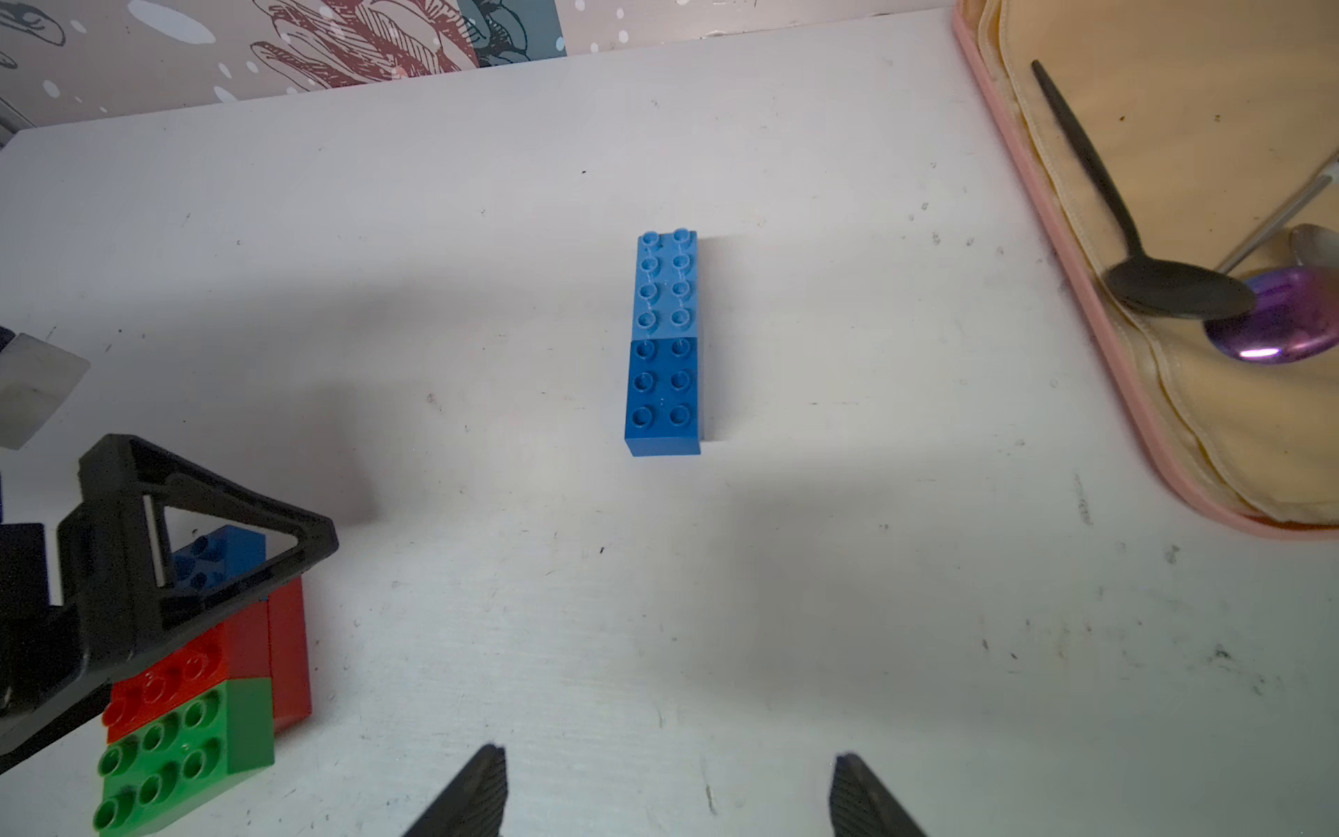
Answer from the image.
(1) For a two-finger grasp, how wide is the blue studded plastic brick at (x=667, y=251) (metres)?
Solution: About 0.028 metres, judging by the image.
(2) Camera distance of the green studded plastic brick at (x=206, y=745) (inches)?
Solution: That's 6.6 inches.
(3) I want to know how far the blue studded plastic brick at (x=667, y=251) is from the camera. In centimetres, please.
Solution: 22.1 centimetres from the camera.
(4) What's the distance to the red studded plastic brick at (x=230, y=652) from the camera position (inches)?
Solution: 7.0 inches, roughly.
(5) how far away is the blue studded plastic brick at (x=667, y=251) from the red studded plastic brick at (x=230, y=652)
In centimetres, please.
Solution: Roughly 23.2 centimetres in a straight line.
